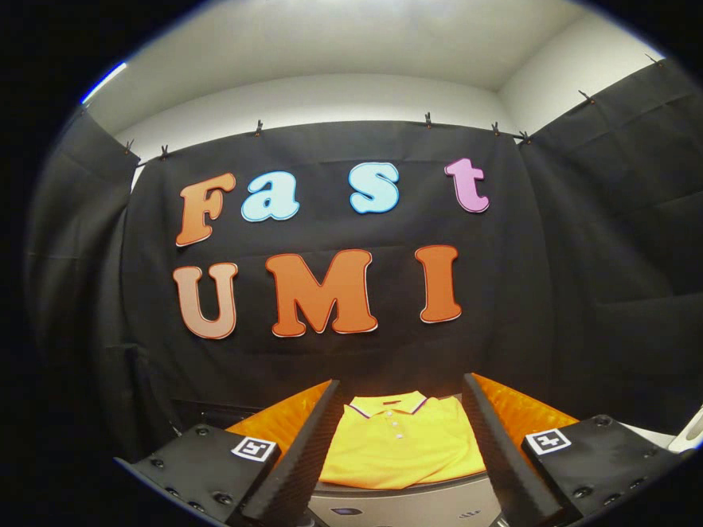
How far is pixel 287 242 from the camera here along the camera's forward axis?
1015 millimetres

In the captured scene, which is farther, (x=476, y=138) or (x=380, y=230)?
(x=476, y=138)

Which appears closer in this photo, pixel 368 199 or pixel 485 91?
pixel 368 199

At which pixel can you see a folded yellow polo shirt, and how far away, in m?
(401, 445), 0.340 m

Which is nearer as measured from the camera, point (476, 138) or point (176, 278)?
point (176, 278)

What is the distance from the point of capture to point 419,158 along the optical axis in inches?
45.31

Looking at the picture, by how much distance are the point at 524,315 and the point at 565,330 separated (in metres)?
0.239

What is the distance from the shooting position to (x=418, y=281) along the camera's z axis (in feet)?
3.182

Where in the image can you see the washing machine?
(404, 517)

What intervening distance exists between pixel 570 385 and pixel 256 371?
53.64 inches

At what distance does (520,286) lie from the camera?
37.80 inches

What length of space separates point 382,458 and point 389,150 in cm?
132.5

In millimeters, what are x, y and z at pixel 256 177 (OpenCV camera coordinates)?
(-463, -461, 1126)

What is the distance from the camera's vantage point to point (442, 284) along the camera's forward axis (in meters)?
0.966

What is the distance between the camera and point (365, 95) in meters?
2.089

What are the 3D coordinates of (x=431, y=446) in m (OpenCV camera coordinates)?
(0.119, 0.360, 0.324)

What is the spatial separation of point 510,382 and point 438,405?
682 millimetres

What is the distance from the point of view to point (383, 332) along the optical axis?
3.032 ft

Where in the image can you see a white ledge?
(651, 435)

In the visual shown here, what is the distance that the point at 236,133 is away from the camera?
1289mm
